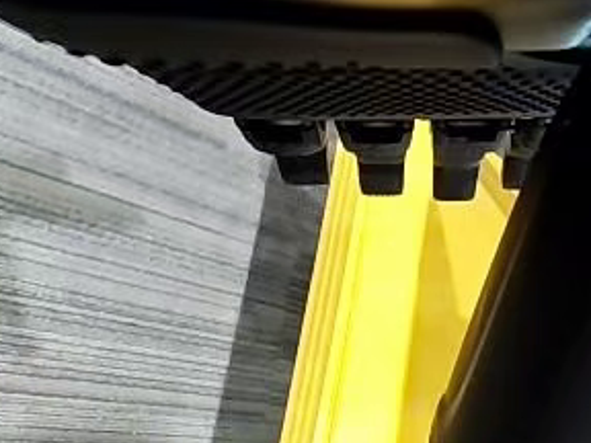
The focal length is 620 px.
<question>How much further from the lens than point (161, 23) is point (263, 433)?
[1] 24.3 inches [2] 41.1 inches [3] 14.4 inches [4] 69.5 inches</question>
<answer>1</answer>
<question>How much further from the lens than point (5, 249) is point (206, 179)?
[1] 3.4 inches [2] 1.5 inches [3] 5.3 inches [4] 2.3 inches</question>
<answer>1</answer>
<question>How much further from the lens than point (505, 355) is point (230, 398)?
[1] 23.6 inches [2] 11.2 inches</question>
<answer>1</answer>
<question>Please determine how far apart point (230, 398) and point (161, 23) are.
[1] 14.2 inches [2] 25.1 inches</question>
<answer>2</answer>
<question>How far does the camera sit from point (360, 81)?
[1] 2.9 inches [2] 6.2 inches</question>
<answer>1</answer>
